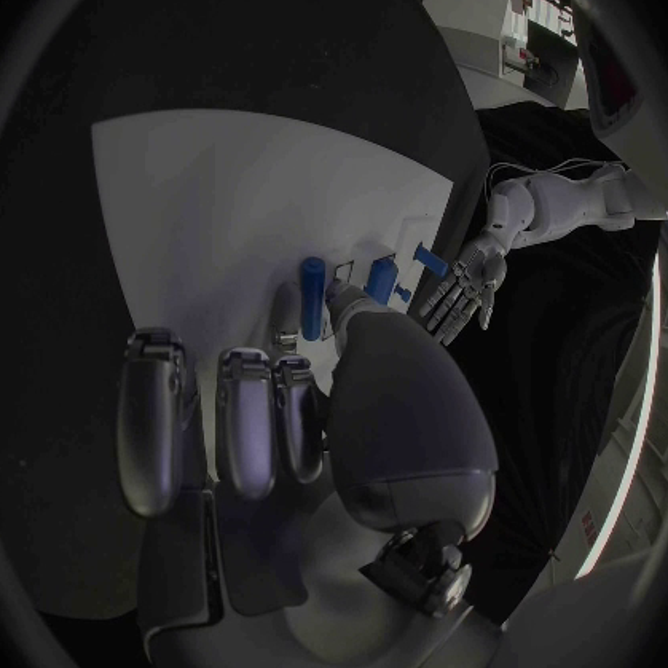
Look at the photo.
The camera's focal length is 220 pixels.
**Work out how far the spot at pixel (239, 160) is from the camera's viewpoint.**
6.9 cm or so.

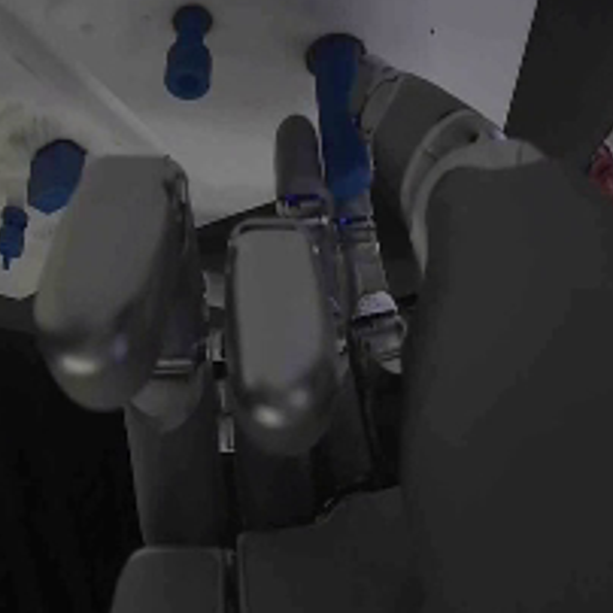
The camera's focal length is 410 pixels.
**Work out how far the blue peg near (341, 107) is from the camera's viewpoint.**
13.0 cm or so.

